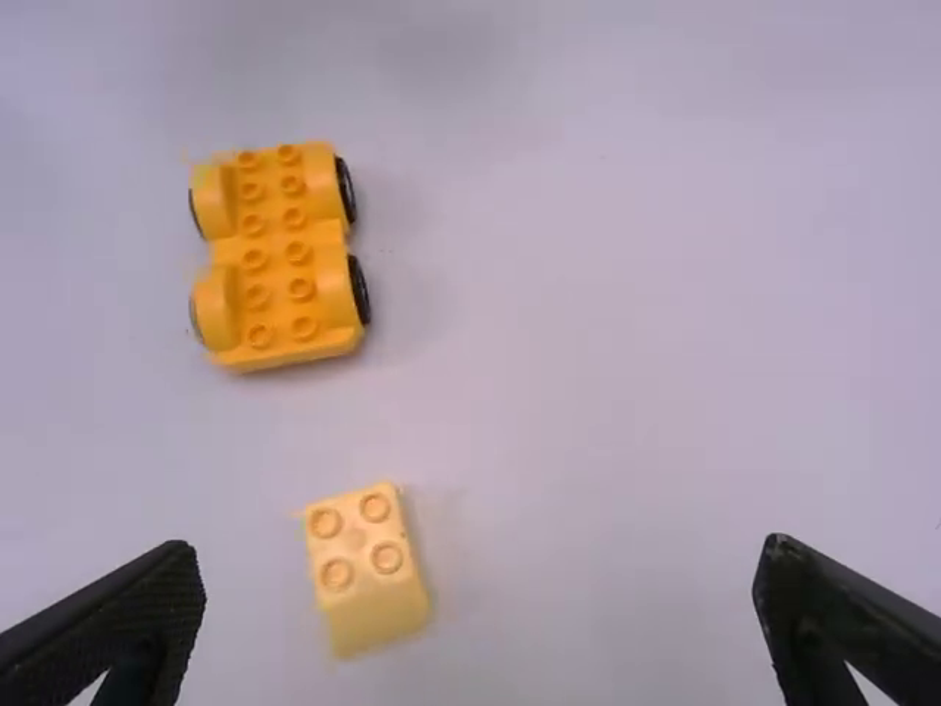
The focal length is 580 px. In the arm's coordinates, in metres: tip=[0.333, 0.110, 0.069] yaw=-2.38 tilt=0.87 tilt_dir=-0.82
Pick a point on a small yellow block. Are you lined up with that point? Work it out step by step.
Small yellow block: pixel (374, 602)
Going straight down, the gripper lands at: (473, 592)
Error right in the image ≈ -0.029 m
Error up in the image ≈ -0.004 m
Image right, in the arm's axes = (cos(yaw), sin(yaw)) = (cos(-2.38), sin(-2.38)) = (-0.724, -0.690)
Image up, in the arm's axes = (-sin(yaw), cos(yaw)) = (0.690, -0.724)
Move = error right * image right + error up * image up = -0.029 * (-0.724, -0.690) + (-0.004) * (0.690, -0.724) = (0.018, 0.023) m
Target = tip + move = (0.333, 0.110) + (0.018, 0.023) = (0.351, 0.133) m
Distance to move = sqrt(0.018^2 + 0.023^2) = 0.029 m
Lined up (within 0.02 m)? 0.029 >= 0.02, so no
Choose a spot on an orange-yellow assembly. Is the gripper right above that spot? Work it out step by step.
Orange-yellow assembly: pixel (280, 297)
Going straight down, the gripper lands at: (473, 592)
Error right in the image ≈ -0.071 m
Error up in the image ≈ 0.099 m
Image right, in the arm's axes = (cos(yaw), sin(yaw)) = (cos(-2.38), sin(-2.38)) = (-0.724, -0.690)
Image up, in the arm's axes = (-sin(yaw), cos(yaw)) = (0.690, -0.724)
Move = error right * image right + error up * image up = -0.071 * (-0.724, -0.690) + 0.099 * (0.690, -0.724) = (0.120, -0.023) m
Target = tip + move = (0.333, 0.110) + (0.120, -0.023) = (0.453, 0.087) m
Distance to move = sqrt(0.120^2 + (-0.023)^2) = 0.122 m
Lined up (within 0.02 m)? 0.122 >= 0.02, so no
